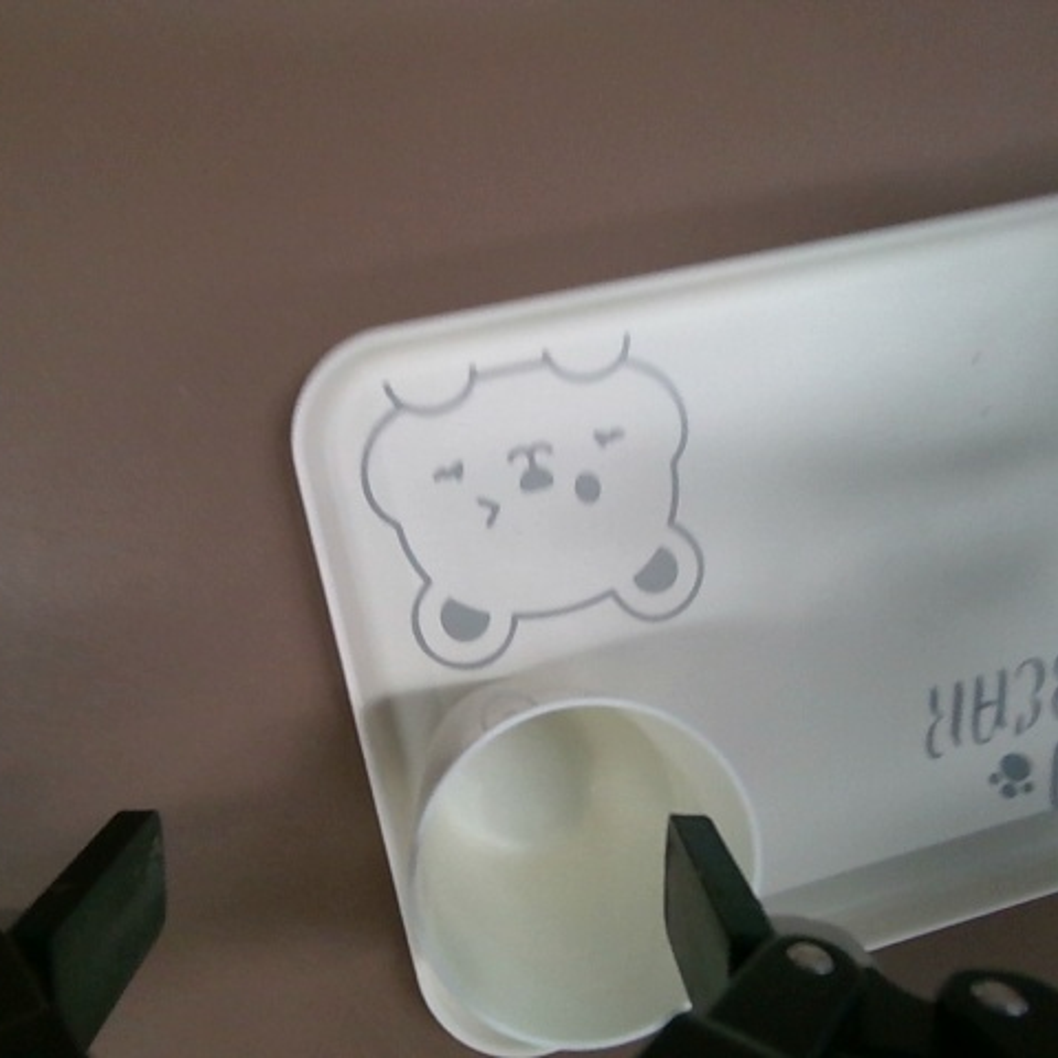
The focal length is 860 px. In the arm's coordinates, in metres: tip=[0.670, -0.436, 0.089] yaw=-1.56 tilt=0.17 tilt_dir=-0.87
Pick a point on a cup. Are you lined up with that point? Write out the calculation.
Cup: at (552, 787)
Going straight down, the gripper lands at: (393, 753)
Offset right in the image ≈ 0.049 m
Offset up in the image ≈ -0.014 m
Image right, in the arm's axes = (cos(yaw), sin(yaw)) = (cos(-1.56), sin(-1.56)) = (0.011, -1.000)
Image up, in the arm's axes = (-sin(yaw), cos(yaw)) = (1.000, 0.011)
Move = offset right * image right + offset up * image up = 0.049 * (0.011, -1.000) + (-0.014) * (1.000, 0.011) = (-0.013, -0.049) m
Goal = tip + move = (0.670, -0.436) + (-0.013, -0.049) = (0.657, -0.485) m
Distance to move = sqrt((-0.013)^2 + (-0.049)^2) = 0.051 m
Lined up (within 0.02 m)? 0.051 >= 0.02, so no
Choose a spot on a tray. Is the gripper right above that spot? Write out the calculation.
Tray: at (840, 483)
Going straight down, the gripper lands at: (393, 753)
Offset right in the image ≈ 0.146 m
Offset up in the image ≈ 0.080 m
Image right, in the arm's axes = (cos(yaw), sin(yaw)) = (cos(-1.56), sin(-1.56)) = (0.011, -1.000)
Image up, in the arm's axes = (-sin(yaw), cos(yaw)) = (1.000, 0.011)
Move = offset right * image right + offset up * image up = 0.146 * (0.011, -1.000) + 0.080 * (1.000, 0.011) = (0.082, -0.145) m
Goal = tip + move = (0.670, -0.436) + (0.082, -0.145) = (0.752, -0.581) m
Distance to move = sqrt(0.082^2 + (-0.145)^2) = 0.167 m
Lined up (within 0.02 m)? 0.167 >= 0.02, so no
